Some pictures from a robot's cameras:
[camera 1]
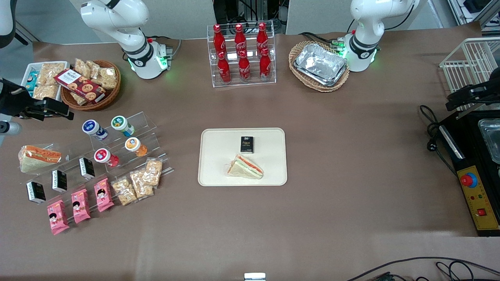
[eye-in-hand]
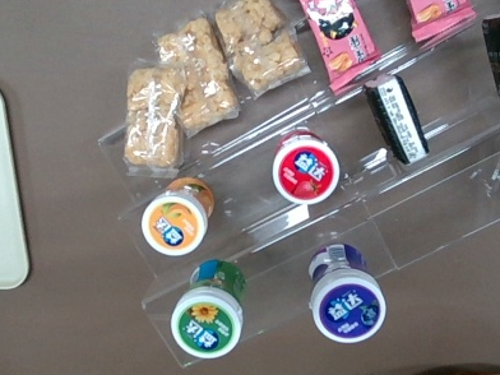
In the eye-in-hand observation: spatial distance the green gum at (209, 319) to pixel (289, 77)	25.8 cm.
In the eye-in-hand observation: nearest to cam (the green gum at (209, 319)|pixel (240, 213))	The green gum at (209, 319).
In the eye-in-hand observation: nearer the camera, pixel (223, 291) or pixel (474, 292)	Pixel (223, 291).
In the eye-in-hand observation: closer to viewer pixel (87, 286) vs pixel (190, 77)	Pixel (190, 77).
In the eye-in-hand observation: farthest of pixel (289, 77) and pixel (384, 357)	Pixel (384, 357).
